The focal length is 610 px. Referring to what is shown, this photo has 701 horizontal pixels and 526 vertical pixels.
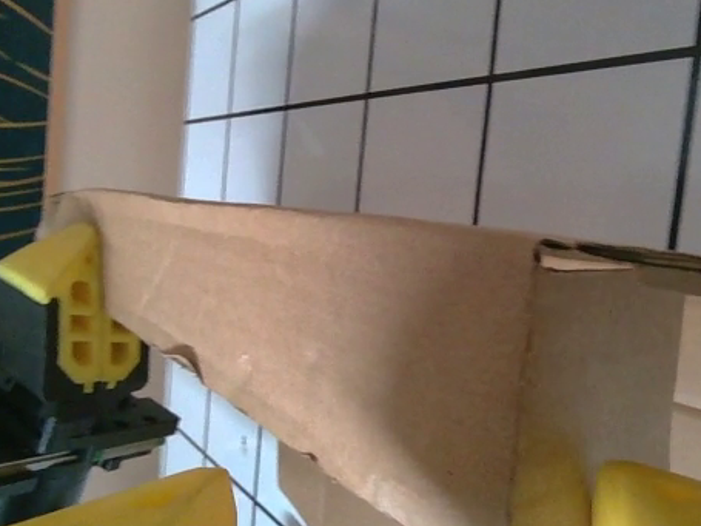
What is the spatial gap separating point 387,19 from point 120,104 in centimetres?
38.1

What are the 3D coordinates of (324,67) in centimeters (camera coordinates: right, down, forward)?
(-1.7, -13.0, 40.9)

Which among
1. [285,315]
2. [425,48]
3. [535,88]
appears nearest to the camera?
[285,315]

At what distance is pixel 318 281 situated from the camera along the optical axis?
11.8 centimetres

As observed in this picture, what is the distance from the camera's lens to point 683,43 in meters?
0.212

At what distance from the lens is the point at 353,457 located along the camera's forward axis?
0.104 metres

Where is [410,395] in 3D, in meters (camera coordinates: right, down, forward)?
(0.009, 0.021, 0.094)

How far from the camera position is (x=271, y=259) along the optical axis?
0.133m

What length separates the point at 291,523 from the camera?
429 millimetres

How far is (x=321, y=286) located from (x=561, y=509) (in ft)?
0.188

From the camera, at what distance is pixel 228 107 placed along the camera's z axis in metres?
0.533

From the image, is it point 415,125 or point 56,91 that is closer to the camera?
point 415,125

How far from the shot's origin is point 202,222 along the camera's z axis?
0.165 m

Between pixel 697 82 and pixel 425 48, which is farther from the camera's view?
pixel 425 48

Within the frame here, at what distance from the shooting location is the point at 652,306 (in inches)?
3.69

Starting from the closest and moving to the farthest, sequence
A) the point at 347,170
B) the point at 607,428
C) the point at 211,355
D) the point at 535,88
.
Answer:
the point at 607,428 → the point at 211,355 → the point at 535,88 → the point at 347,170

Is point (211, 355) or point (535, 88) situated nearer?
point (211, 355)

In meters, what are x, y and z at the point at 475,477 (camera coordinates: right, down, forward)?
(0.017, 0.030, 0.082)

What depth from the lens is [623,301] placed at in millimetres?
88

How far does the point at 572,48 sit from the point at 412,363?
20.7cm

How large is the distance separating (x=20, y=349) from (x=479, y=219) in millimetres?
202

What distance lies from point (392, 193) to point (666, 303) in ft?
0.843

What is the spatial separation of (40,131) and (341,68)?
1.178 feet
